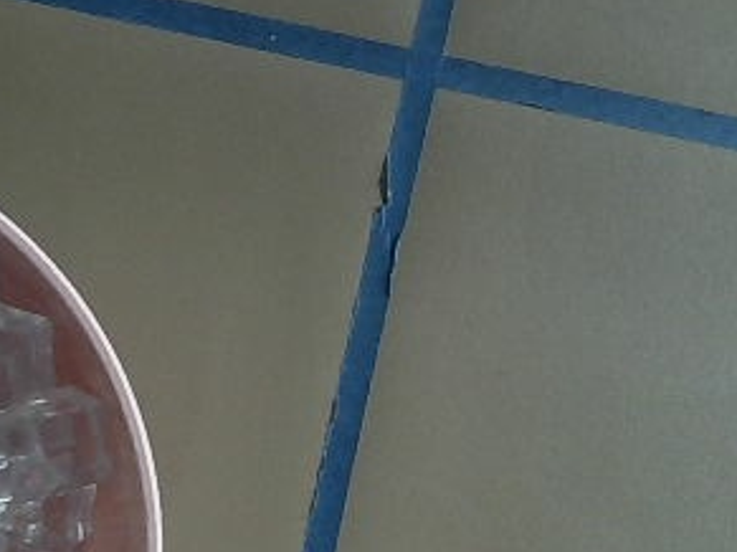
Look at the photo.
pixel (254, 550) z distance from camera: 36.2 cm
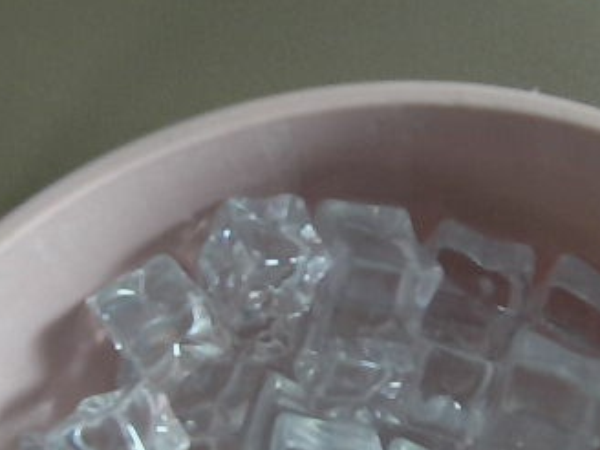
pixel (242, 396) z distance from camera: 17.5 cm
